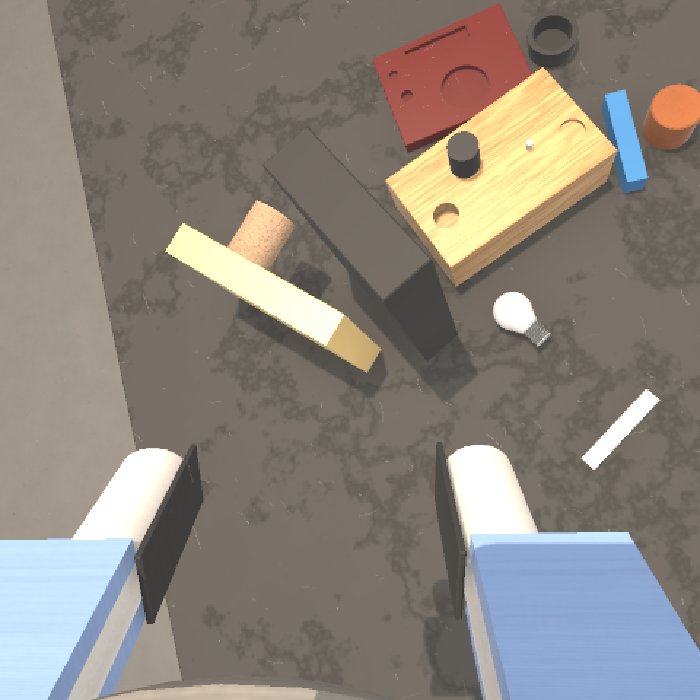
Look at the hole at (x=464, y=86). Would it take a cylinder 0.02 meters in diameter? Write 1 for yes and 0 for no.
1
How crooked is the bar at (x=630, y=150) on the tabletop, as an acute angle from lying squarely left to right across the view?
Approx. 82 degrees
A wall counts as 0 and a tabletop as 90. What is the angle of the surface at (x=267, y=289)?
Approx. 90 degrees
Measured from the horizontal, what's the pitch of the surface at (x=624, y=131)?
Approx. 0 degrees
